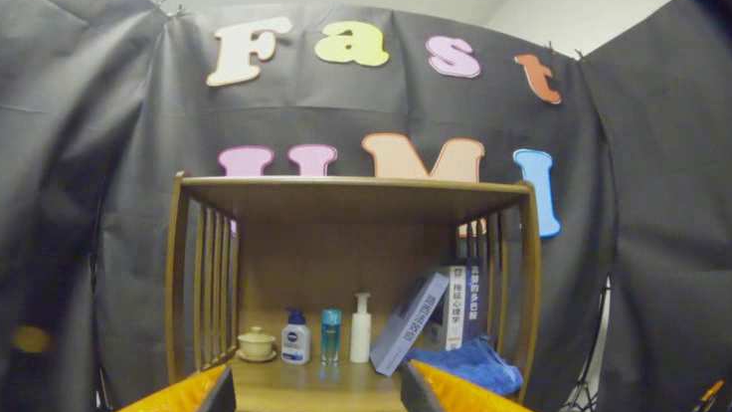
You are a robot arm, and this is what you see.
How far does the countertop @ <312, 380> sit from the lidded cup @ <256, 344> in mm? Tell me briefly. 158 millimeters or so.
Give me the range from the camera to the surface at <436, 58>. (Unit: mm) Tell me briefly. Its depth is about 1062 millimeters.
Could you estimate how far the surface at <360, 161> is from the camera in mm? Tell me briefly. The surface at <360, 161> sits about 885 millimeters away.
How far do you reckon the blue cloth @ <465, 366> is from the surface at <360, 161> in mm? Tell me briefly. Straight line: 635 millimeters.
